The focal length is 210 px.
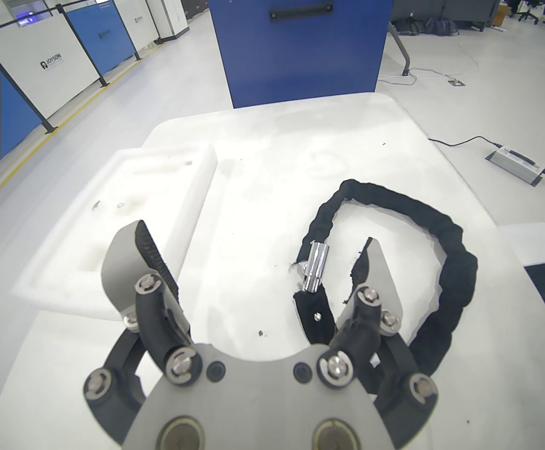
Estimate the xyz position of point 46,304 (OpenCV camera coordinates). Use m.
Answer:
(-0.246, 0.087, 0.215)

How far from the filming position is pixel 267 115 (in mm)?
484

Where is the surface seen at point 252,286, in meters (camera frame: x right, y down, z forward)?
(-0.010, 0.066, 0.233)

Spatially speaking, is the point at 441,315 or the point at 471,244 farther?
the point at 471,244

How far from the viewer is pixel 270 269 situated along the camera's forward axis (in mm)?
243

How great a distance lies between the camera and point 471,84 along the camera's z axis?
1.728 metres

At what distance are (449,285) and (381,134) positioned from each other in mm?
304

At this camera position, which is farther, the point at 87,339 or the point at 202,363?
the point at 87,339

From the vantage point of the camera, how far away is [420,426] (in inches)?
2.11

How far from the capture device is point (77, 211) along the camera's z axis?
0.996 ft

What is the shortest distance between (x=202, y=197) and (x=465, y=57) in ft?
12.250

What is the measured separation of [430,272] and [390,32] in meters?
2.644

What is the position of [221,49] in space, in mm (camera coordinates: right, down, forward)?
(-98, -447, 488)

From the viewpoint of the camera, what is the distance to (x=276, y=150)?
391 millimetres

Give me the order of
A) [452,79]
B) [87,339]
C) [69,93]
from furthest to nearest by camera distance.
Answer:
[69,93] > [452,79] > [87,339]

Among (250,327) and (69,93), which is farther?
(69,93)

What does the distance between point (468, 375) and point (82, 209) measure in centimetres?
50.3

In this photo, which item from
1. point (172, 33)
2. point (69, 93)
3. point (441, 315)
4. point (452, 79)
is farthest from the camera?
point (172, 33)

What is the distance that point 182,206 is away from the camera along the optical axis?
0.280 metres

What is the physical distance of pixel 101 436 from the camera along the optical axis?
163 millimetres

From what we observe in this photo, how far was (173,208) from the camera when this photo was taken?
0.280 m

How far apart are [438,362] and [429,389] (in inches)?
5.43

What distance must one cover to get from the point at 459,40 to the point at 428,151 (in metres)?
4.379
